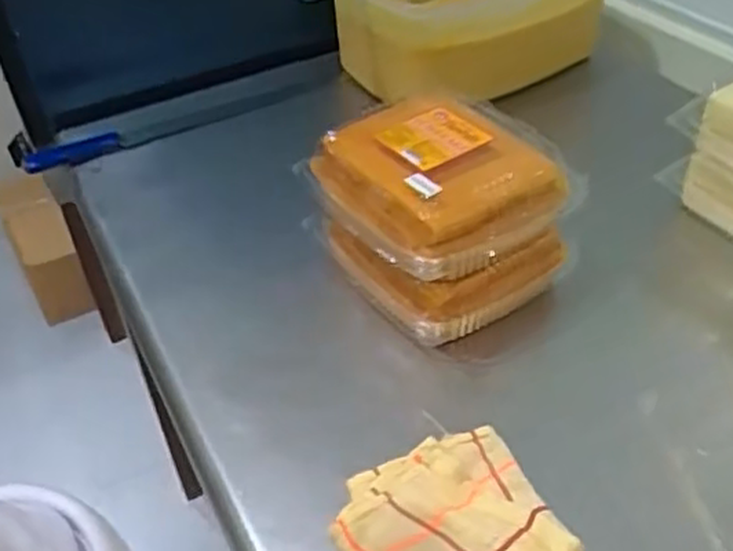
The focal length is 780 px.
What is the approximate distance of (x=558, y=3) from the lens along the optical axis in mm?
938

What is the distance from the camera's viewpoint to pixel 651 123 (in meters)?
1.142

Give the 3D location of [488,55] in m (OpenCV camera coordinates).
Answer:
(0.148, -0.267, 0.947)

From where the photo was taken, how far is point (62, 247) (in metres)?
1.977

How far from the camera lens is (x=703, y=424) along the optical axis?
0.580 meters

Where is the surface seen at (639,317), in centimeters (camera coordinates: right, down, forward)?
(22.3, 3.4, 63.7)

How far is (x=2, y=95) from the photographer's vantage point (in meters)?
1.520

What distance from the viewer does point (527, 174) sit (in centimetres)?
62.0

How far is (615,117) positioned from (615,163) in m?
0.089

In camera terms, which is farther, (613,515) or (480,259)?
(480,259)

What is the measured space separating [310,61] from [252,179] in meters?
0.339

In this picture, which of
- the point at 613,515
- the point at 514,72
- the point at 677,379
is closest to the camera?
the point at 613,515

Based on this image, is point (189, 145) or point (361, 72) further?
point (361, 72)

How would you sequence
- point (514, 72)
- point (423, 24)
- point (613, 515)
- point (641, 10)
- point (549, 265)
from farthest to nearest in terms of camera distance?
point (641, 10) → point (514, 72) → point (423, 24) → point (549, 265) → point (613, 515)

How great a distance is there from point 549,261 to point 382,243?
16.1cm

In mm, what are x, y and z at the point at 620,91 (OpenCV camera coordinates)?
(355, -257, 1090)

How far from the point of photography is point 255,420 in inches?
24.45

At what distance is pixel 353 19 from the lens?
3.047 feet

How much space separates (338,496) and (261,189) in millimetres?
405

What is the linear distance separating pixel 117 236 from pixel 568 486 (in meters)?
0.542

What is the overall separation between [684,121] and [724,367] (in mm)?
253

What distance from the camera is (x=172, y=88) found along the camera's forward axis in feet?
3.511

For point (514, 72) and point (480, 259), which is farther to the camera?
point (514, 72)
